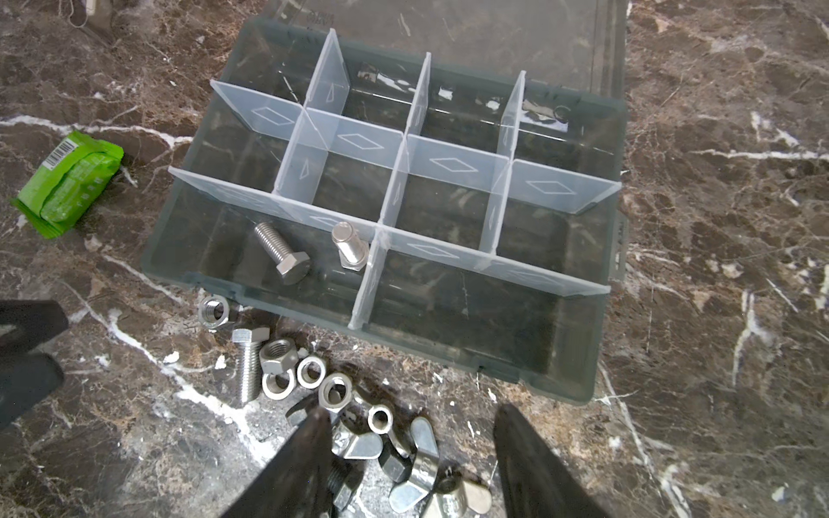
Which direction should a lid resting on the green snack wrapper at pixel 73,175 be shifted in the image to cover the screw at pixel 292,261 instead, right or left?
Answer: Right
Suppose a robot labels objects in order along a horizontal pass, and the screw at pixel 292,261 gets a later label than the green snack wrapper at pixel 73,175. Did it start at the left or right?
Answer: Left
